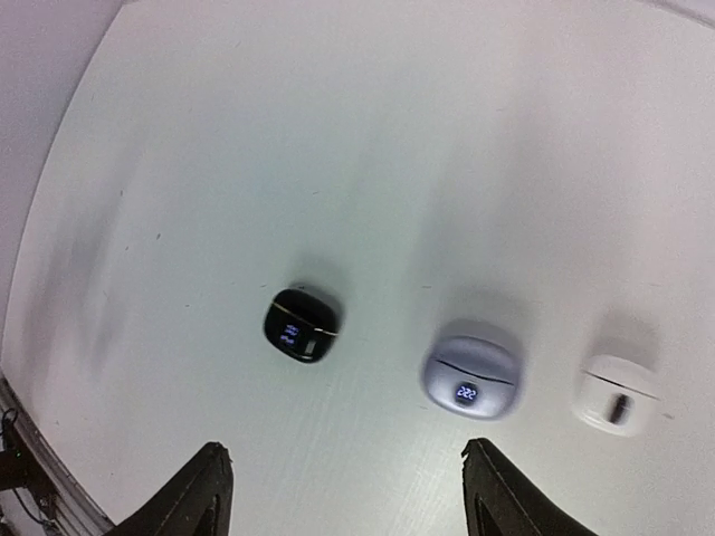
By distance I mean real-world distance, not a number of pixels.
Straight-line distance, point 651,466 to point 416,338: 0.191 m.
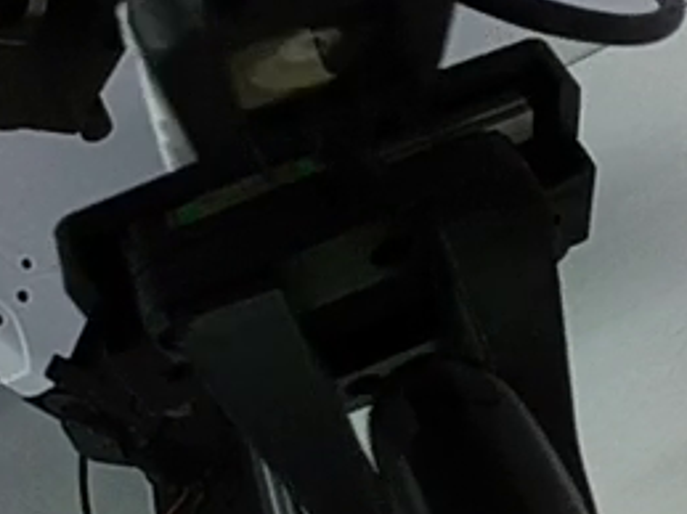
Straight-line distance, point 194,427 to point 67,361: 0.119 m.
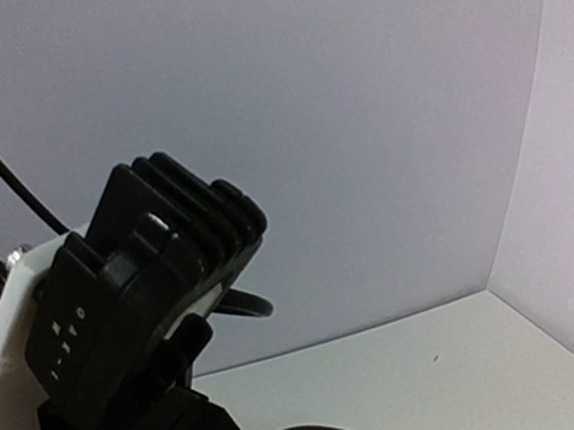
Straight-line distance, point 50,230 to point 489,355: 0.561 m.
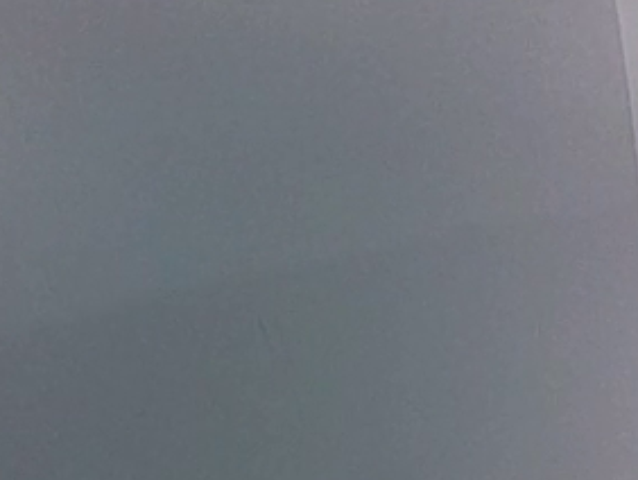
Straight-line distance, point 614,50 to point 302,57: 0.335 m.
